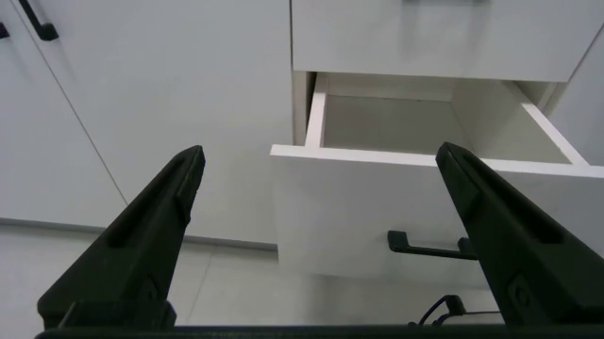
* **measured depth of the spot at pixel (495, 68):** 415 millimeters.
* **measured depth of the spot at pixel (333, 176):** 318 millimeters.
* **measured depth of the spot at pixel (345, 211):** 349 millimeters.
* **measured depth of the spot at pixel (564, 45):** 389 millimeters.
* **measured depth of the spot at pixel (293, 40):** 419 millimeters.
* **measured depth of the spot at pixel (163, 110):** 512 millimeters.
